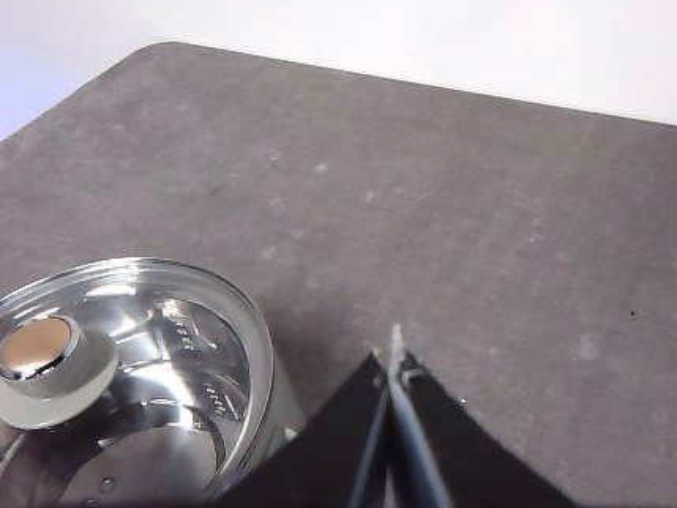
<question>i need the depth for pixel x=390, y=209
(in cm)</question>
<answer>Around 73.1 centimeters.</answer>
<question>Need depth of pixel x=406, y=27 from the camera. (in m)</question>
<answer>Around 0.872 meters.</answer>
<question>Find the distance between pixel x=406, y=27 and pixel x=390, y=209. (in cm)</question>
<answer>Around 27.6 centimeters.</answer>
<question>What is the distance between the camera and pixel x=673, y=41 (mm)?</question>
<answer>Around 712 millimeters.</answer>
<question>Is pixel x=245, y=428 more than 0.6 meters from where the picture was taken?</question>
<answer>Nope.</answer>
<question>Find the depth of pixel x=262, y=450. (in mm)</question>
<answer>Around 402 millimeters.</answer>
